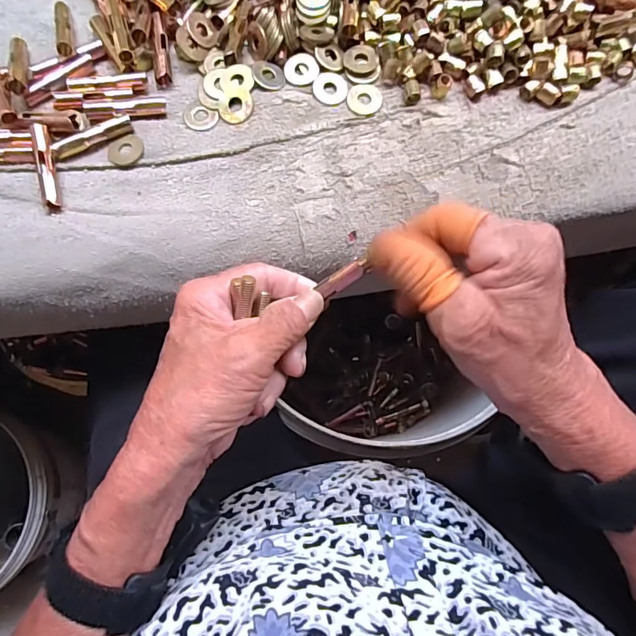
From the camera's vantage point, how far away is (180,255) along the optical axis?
0.844ft

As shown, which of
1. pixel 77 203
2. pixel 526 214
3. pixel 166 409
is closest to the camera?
pixel 166 409

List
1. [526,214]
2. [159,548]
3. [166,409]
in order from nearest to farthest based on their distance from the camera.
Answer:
1. [166,409]
2. [159,548]
3. [526,214]

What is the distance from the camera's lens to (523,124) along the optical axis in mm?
295

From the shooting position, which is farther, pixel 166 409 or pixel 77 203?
pixel 77 203

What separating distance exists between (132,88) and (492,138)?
221 millimetres

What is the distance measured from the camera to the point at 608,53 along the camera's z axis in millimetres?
305

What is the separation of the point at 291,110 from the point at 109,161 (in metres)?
0.114

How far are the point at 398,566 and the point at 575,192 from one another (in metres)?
0.233

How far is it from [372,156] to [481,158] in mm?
64

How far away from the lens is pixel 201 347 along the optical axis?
20.9 centimetres

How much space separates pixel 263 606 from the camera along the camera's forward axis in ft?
0.682

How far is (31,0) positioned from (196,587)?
15.00 inches

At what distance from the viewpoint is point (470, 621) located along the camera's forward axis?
217 mm

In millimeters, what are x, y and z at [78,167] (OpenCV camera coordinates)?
(-144, -90, 262)

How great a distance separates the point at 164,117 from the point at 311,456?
30.4cm

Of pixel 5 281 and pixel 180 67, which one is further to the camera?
pixel 180 67

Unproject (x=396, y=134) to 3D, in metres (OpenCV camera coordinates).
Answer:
(0.045, -0.112, 0.288)

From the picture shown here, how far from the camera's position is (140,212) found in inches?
10.12

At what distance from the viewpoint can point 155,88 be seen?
0.280m

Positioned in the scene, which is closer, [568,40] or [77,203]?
[77,203]

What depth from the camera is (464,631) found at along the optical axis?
0.215 metres

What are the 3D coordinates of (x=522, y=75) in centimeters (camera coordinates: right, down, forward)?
(12.2, -14.8, 29.7)
